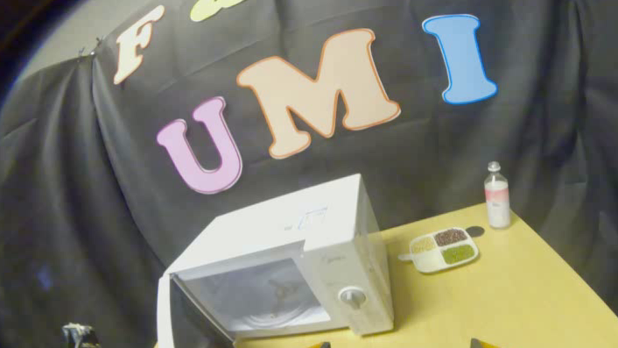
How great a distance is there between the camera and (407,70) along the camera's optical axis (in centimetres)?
64.7

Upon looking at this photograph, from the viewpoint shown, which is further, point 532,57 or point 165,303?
point 532,57

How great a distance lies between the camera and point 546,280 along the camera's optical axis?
347 millimetres

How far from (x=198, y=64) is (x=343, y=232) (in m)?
0.72

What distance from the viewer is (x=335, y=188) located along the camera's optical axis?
592 millimetres

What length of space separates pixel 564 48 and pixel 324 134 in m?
0.78

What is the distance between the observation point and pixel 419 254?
0.60 m

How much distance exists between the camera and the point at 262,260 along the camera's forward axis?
0.44m

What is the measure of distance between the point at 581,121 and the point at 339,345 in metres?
1.00

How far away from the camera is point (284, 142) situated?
2.510ft

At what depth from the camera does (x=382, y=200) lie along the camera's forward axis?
0.78 metres

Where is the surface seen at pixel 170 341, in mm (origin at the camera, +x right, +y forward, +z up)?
(-272, 361, -289)

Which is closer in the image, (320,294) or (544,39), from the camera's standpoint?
(320,294)

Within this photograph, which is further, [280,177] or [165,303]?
[280,177]

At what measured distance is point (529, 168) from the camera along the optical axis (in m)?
0.66

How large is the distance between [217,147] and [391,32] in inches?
23.06

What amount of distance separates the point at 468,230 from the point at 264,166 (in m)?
0.60

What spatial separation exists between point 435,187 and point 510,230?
0.26 metres

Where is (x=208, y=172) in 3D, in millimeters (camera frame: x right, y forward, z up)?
(-318, 846, 20)

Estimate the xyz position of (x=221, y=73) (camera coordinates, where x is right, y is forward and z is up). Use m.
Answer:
(-0.270, 0.737, 0.334)

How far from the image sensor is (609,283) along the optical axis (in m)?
0.47
